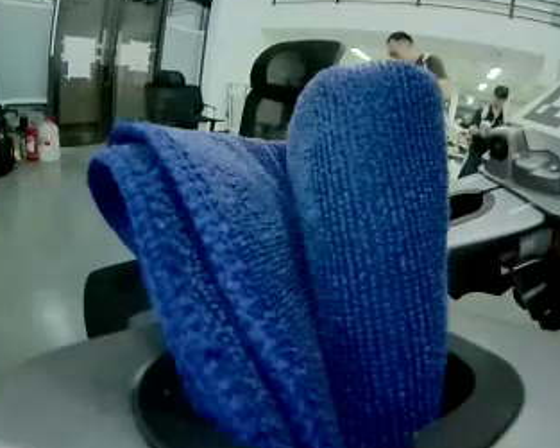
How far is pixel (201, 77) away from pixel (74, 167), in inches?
113.0
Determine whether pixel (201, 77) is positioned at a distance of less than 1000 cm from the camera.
Yes
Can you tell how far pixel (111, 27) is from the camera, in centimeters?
290.0
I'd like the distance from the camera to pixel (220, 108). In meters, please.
4.819
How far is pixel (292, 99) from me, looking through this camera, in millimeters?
685
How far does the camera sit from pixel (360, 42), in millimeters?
4039
